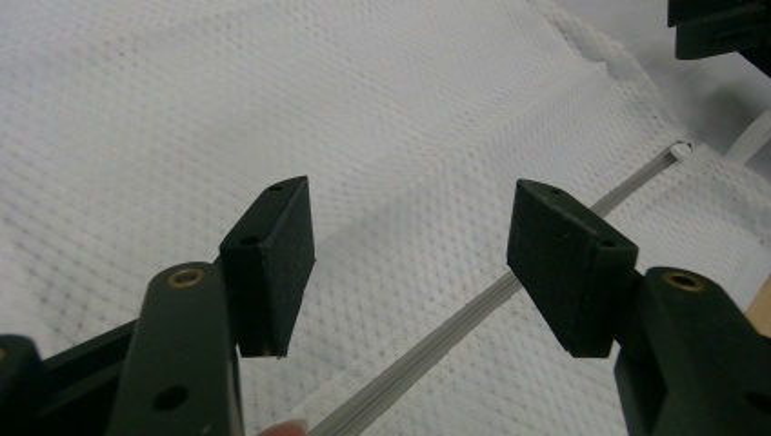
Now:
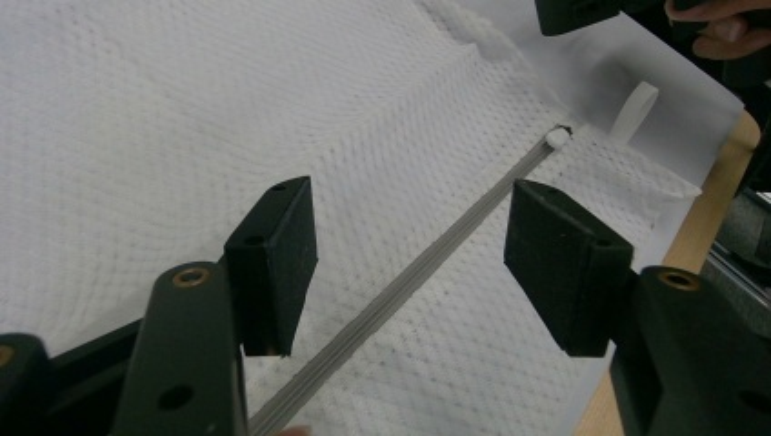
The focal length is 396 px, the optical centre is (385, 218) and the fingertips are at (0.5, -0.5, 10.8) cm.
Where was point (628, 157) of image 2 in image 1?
[744, 176]
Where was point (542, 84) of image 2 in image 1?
[663, 105]
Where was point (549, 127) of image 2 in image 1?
[671, 141]
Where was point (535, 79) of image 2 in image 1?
[658, 99]
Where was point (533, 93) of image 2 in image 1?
[657, 111]
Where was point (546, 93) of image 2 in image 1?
[666, 113]
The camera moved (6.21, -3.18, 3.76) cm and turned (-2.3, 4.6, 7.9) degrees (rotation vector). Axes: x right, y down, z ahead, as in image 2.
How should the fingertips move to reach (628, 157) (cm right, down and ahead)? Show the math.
Match in image 1: (744, 176)
Lens distortion: small
Corrected for the turn = (744, 176) rotated by (2.3, -4.6, -7.9) degrees = (683, 119)
Parallax in x = 683 − 628 = 55 px
Pixels from centre = 683 − 385 = 298 px
Depth = (focal length × move right − pixels from centre × move ahead) ÷ parallax = (396 × 6.21 − 298 × 3.76) ÷ 55 = (2459.16 − 1120.48) ÷ 55 = 1338.68 ÷ 55 = 24.3 cm
Right of the camera = (x − centre x) × depth ÷ focal length = (628 − 385) × 24.3 ÷ 396 = 14.9 cm
Down from the camera = (y − centre y) × depth ÷ focal length = (157 − 218) × 24.3 ÷ 396 = -3.7 cm
Offset = (right, down, depth) − fingertips = (14.9, -3.7, 24.3) − (0.5, -0.5, 10.8) = (14.4, -3.2, 13.5) cm
Is that point where the fingertips would close? no
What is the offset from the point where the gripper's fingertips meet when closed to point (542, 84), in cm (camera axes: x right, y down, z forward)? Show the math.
Match in image 1: (663, 105)
Lens distortion: small
Corrected for the turn = (663, 105) rotated by (2.3, -4.6, -7.9) degrees = (603, 60)
Parallax in x = 603 − 542 = 61 px
Pixels from centre = 603 − 385 = 218 px
Depth = (focal length × move right − pixels from centre × move ahead) ÷ parallax = (396 × 6.21 − 218 × 3.76) ÷ 61 = (2459.16 − 819.68) ÷ 61 = 1639.48 ÷ 61 = 26.9 cm
Right of the camera = (x − centre x) × depth ÷ focal length = (542 − 385) × 26.9 ÷ 396 = 10.7 cm
Down from the camera = (y − centre y) × depth ÷ focal length = (84 − 218) × 26.9 ÷ 396 = -9.1 cm
Offset = (right, down, depth) − fingertips = (10.7, -9.1, 26.9) − (0.5, -0.5, 10.8) = (10.2, -8.6, 16.1) cm
Is that point where the fingertips would close? no
